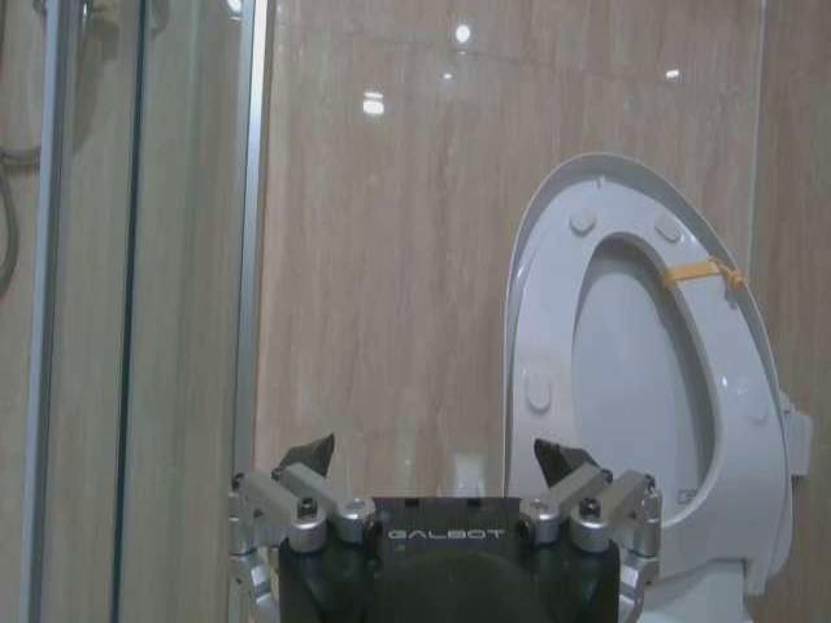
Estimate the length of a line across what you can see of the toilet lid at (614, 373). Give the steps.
Real size ≈ 35.7 cm
Endpoints: (504, 373), (775, 373)
Apparent size = 775 - 504 = 271 px
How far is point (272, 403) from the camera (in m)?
0.773
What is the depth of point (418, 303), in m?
0.830
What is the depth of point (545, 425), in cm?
50.3
